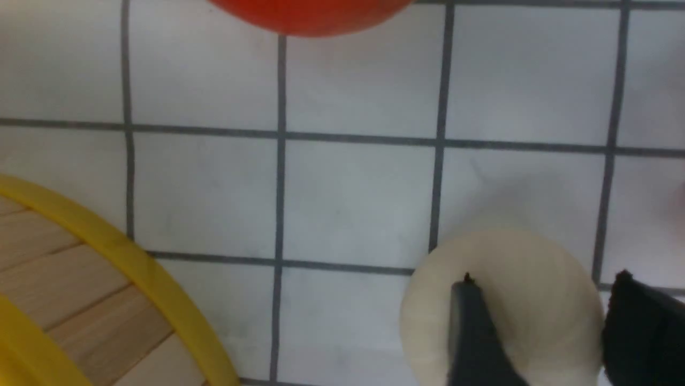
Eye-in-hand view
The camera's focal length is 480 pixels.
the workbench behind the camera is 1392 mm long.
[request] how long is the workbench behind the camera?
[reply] the workbench is 1392 mm long.
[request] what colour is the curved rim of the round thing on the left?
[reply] bright yellow
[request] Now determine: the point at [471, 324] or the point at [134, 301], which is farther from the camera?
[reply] point at [134, 301]
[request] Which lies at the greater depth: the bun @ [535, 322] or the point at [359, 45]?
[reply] point at [359, 45]
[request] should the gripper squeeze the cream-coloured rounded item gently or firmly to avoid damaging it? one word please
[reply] gently
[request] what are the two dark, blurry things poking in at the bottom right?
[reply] the gripper's fingers
